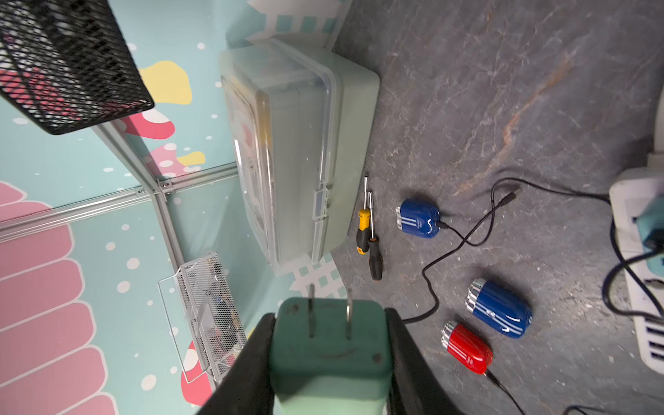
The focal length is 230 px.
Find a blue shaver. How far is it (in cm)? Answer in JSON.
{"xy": [492, 303], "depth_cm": 30.5}
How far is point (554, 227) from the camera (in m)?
0.251
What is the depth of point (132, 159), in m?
0.518
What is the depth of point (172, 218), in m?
0.706
